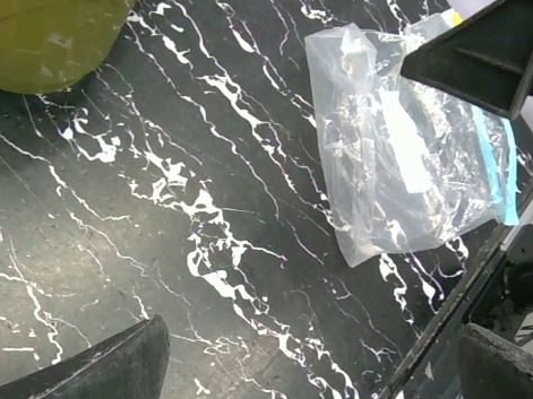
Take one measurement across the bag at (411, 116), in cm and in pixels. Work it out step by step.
Physical size ≈ 23.8 cm
Endpoints: (398, 35), (433, 246)
Apparent size = √((433 - 398)² + (246 - 35)²) = 214 px
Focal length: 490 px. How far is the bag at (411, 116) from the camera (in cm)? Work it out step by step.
Depth = focal length × physical size / apparent size = 490 × 23.8 / 214 = 54.5 cm
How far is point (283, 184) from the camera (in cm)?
45.8
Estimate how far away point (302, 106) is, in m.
0.490
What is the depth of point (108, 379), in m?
0.109
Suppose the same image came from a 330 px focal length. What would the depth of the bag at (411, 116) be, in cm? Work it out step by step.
Depth = focal length × physical size / apparent size = 330 × 23.8 / 214 = 36.7 cm
